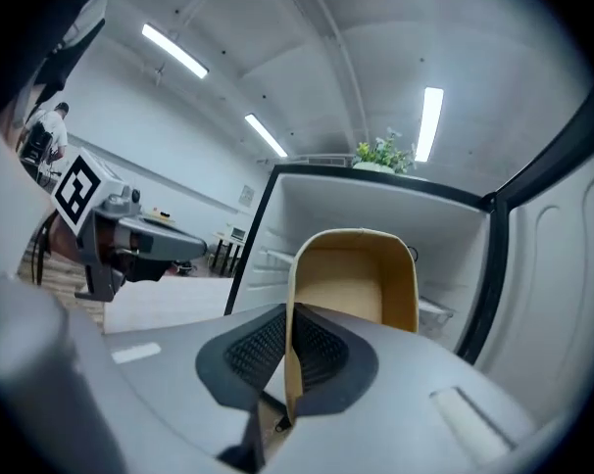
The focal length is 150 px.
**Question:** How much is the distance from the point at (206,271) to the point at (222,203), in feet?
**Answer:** ~6.4 ft

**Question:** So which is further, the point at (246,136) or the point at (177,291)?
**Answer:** the point at (246,136)

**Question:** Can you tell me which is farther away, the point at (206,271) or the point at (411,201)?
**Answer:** the point at (206,271)

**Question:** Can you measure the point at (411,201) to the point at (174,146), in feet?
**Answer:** ~13.3 ft

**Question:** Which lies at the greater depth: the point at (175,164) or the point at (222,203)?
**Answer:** the point at (222,203)

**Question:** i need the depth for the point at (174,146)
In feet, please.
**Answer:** ~7.8 ft

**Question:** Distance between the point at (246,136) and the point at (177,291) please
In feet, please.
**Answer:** ~13.8 ft

